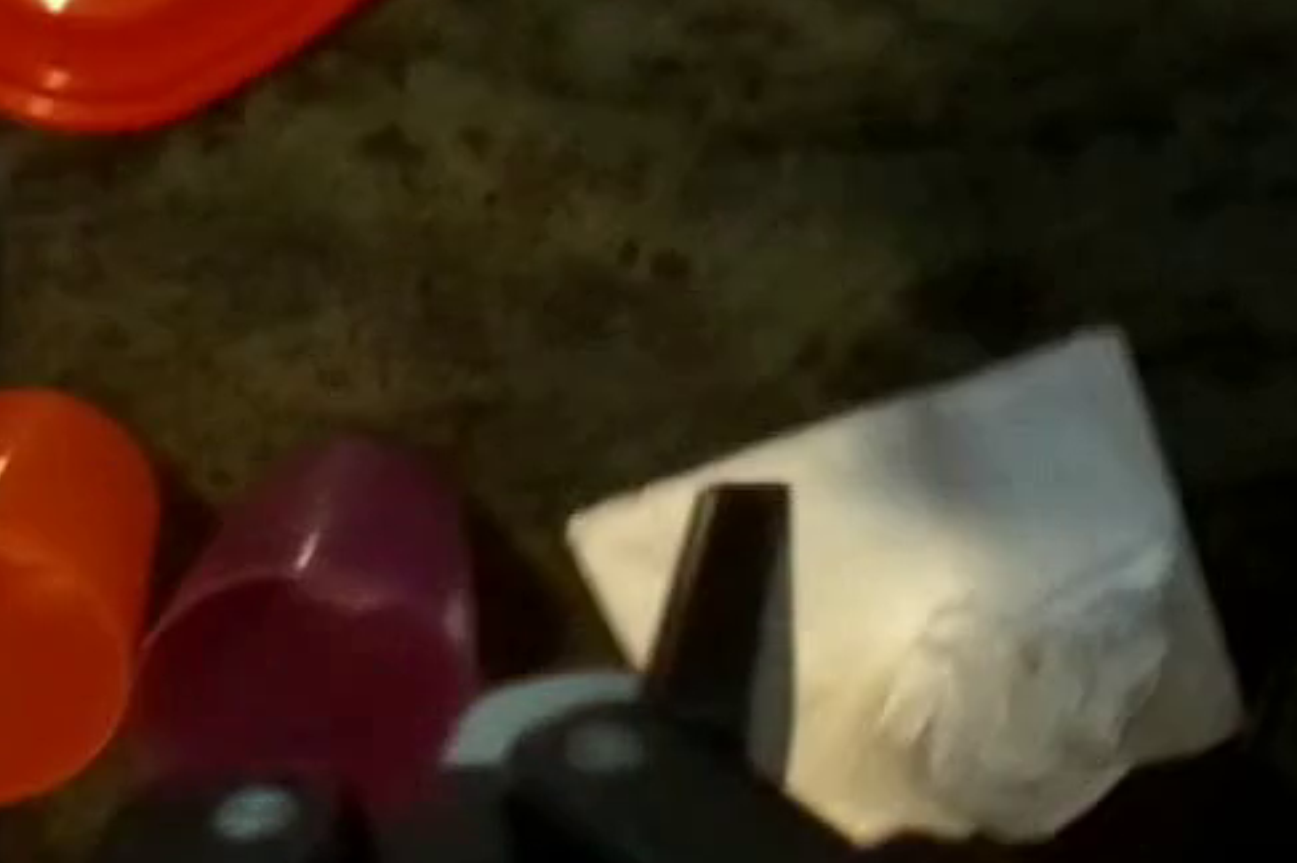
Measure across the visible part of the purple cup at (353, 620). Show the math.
Real size ~ 6.6 cm
Edge pixels: (177, 593), (477, 640)
Apparent size = sqrt((477 - 177)**2 + (640 - 593)**2) = 304 px
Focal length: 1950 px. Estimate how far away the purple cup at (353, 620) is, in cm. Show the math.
Depth = focal length * real size / apparent size = 1950 * 6.6 / 304 = 42.3 cm
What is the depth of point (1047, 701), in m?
0.543
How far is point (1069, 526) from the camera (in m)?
0.542
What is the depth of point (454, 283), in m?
0.493
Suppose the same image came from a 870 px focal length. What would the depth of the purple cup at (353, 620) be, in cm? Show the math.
Depth = focal length * real size / apparent size = 870 * 6.6 / 304 = 18.9 cm
